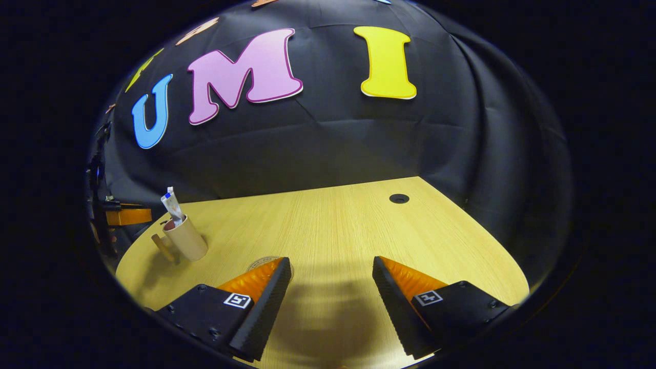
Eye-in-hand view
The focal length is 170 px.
1. How distant is the surface at (462, 152) from the desktop at (398, 198) in inches?
13.3
2. Seen from the camera, which is farther off, the surface at (442, 248) or the surface at (250, 123)?
surface at (250, 123)
3. Compute the depth of the desktop at (398, 198) in camera coordinates. In inches, please.
16.2
